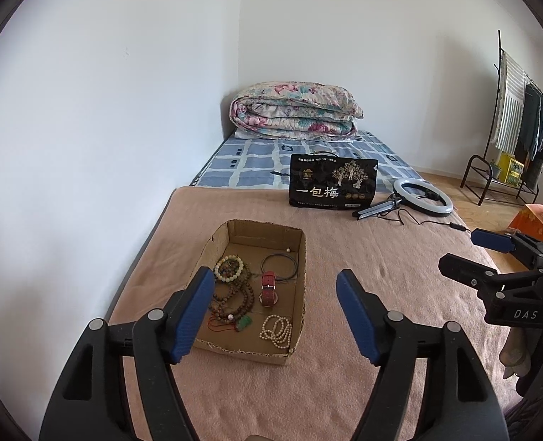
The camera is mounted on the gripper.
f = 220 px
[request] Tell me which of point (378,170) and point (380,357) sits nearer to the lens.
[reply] Point (380,357)
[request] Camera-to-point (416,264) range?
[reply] 423 millimetres
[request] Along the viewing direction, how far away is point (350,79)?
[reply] 1329 millimetres
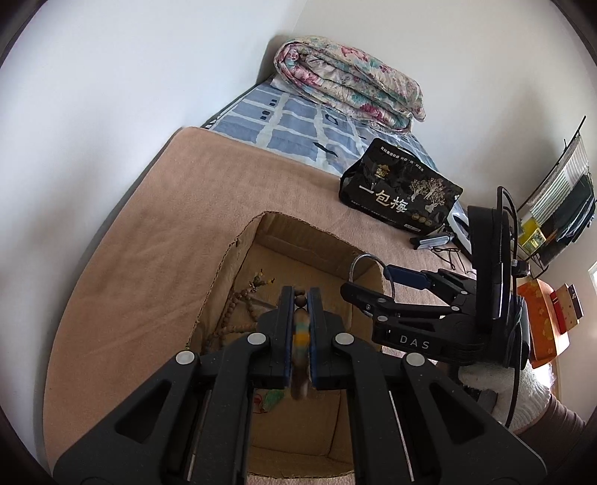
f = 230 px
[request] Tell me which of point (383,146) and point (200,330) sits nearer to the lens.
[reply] Point (200,330)
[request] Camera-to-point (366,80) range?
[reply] 806 millimetres
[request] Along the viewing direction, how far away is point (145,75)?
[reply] 199 millimetres
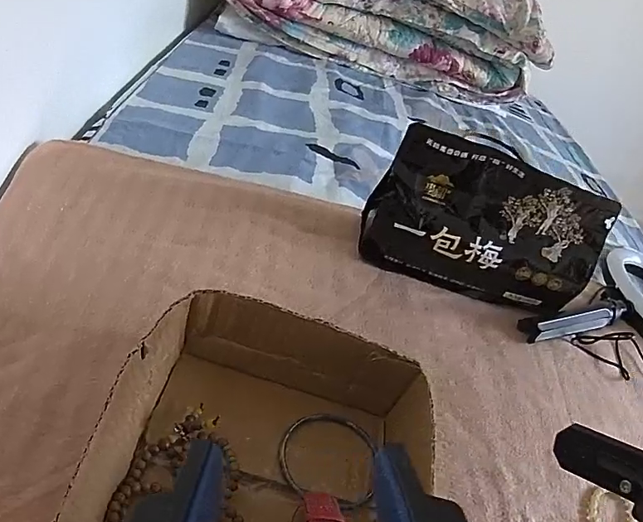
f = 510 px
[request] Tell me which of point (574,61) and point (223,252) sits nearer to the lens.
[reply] Point (223,252)
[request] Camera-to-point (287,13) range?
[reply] 959 millimetres
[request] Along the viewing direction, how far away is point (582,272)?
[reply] 477 millimetres
